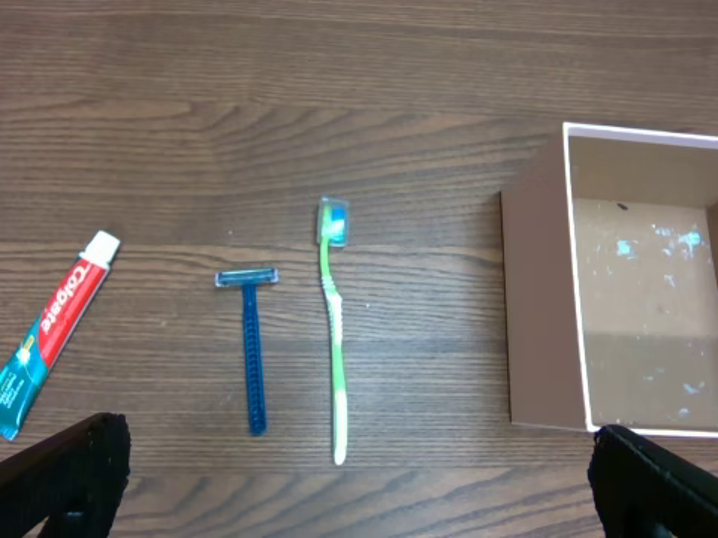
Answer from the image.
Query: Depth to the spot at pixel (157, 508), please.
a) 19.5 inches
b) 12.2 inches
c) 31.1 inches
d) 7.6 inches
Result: b
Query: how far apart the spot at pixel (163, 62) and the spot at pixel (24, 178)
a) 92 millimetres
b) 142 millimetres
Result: b
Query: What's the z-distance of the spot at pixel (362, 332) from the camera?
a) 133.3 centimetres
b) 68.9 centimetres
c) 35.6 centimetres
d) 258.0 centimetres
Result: c
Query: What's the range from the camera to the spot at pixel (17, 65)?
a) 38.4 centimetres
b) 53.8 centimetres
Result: a
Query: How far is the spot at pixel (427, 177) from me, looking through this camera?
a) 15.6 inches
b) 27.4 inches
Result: a
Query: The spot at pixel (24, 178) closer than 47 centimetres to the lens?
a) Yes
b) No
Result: a
